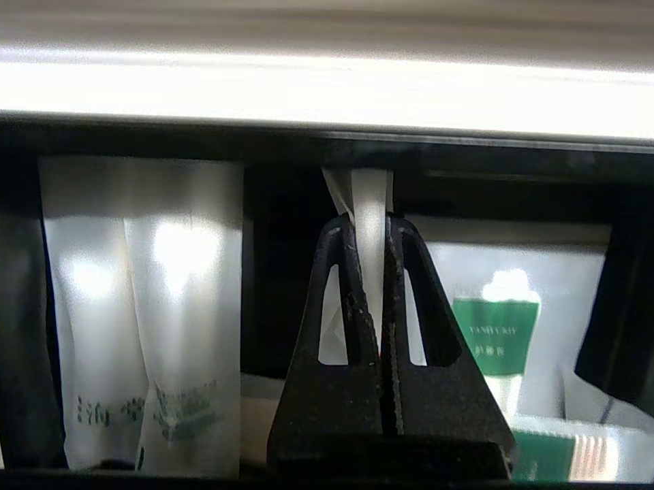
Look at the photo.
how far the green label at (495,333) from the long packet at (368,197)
6.7 cm
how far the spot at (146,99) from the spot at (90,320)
8.6 cm
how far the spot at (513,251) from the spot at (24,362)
15.8 cm
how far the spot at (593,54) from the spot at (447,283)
7.9 cm
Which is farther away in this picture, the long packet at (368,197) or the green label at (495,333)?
the green label
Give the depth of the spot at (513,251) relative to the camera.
14.2 cm
